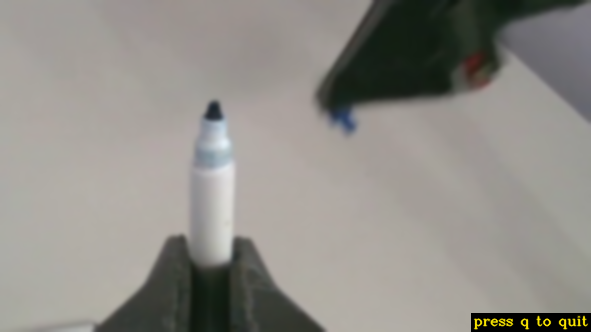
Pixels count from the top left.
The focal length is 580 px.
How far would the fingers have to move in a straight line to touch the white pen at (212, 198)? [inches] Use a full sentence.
From the end effector fingertips to the white pen at (212, 198) it is 1.4 in.
